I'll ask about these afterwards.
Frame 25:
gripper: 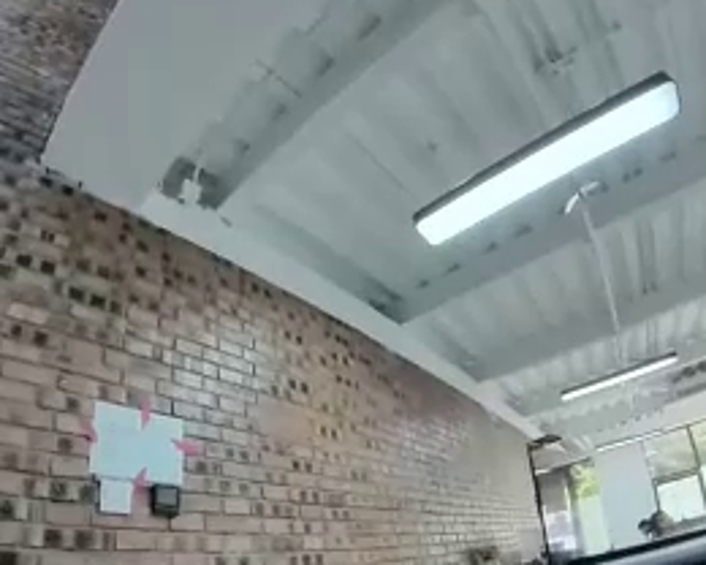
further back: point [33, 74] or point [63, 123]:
point [33, 74]
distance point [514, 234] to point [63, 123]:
2.4 metres
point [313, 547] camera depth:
1.3 metres
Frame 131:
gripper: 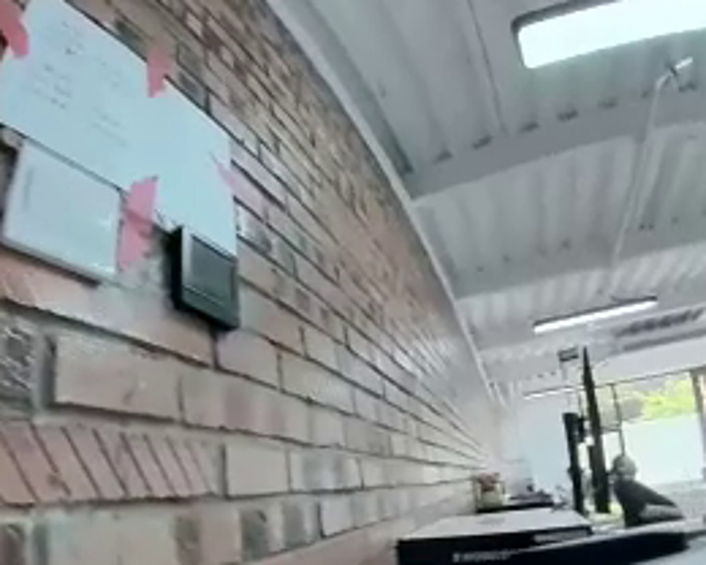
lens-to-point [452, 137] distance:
2.3 metres
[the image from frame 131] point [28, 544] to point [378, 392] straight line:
0.7 metres
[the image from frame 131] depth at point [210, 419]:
0.3 metres
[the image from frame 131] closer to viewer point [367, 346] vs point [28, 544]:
point [28, 544]
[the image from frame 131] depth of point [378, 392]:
0.8 metres
